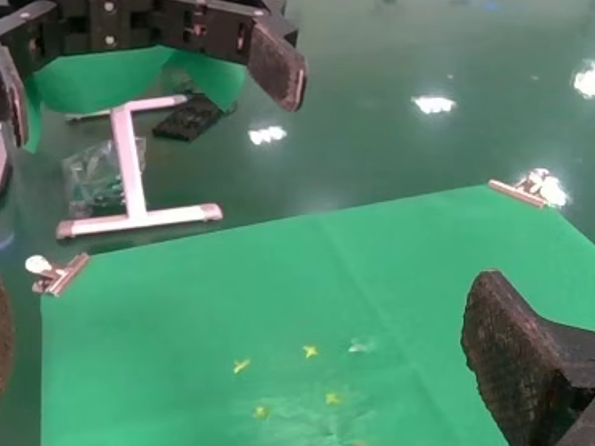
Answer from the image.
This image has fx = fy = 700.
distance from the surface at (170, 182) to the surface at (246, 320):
6 ft
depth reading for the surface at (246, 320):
2 ft
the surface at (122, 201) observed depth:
7 ft
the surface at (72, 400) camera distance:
2 ft
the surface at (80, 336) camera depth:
2 ft
